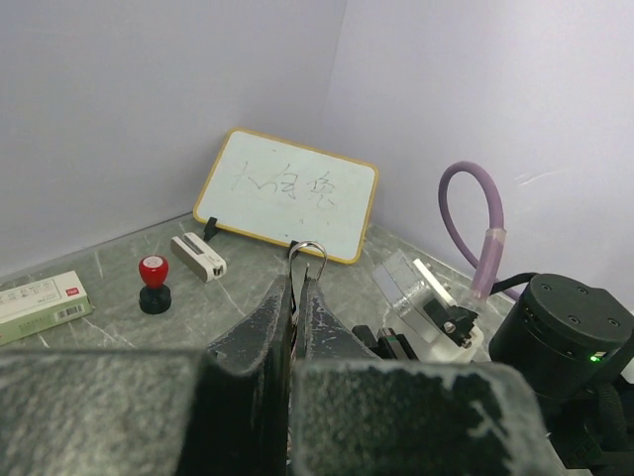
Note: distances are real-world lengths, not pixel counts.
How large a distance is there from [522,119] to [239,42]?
1.623 ft

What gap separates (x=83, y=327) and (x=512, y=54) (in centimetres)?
75.1

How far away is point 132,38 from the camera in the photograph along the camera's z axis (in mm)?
520

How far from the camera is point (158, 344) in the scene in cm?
48.1

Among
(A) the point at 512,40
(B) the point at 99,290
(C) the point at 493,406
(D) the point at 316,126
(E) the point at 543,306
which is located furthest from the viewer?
(D) the point at 316,126

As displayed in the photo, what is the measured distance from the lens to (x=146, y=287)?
513 mm

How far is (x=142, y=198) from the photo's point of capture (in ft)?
2.178

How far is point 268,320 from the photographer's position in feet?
0.324

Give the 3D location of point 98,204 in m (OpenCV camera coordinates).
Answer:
(-0.342, -0.057, 0.607)

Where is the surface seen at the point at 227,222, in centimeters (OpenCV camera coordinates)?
(-15.3, -3.1, 67.1)

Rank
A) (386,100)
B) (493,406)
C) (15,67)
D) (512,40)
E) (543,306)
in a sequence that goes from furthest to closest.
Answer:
1. (386,100)
2. (512,40)
3. (15,67)
4. (543,306)
5. (493,406)

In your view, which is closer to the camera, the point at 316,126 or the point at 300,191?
the point at 300,191

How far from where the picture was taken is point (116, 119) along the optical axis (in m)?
0.560

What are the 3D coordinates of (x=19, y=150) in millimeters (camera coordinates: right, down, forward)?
(-375, -114, 485)

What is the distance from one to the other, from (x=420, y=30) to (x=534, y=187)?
0.350m

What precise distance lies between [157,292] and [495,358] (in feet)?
1.377

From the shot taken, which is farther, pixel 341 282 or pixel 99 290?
pixel 341 282

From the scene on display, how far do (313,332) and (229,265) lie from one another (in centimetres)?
55.8

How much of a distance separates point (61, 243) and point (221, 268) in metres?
0.247

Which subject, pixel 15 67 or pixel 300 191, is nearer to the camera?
pixel 15 67

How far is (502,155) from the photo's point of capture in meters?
0.685

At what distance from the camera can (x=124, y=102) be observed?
0.557 meters

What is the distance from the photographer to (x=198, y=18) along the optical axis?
0.575 metres
